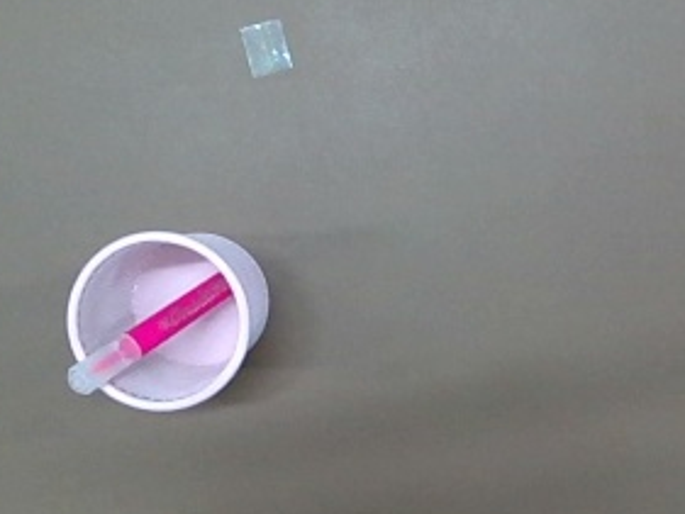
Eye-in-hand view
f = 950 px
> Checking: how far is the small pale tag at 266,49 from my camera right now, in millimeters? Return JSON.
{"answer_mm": 557}
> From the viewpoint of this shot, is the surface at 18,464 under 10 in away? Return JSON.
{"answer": false}
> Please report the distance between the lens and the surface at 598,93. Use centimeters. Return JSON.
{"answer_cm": 54.7}
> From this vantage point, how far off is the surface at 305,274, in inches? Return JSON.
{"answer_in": 22.3}
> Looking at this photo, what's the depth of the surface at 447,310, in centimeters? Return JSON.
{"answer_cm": 56.2}
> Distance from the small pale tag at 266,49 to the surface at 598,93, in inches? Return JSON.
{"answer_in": 7.7}
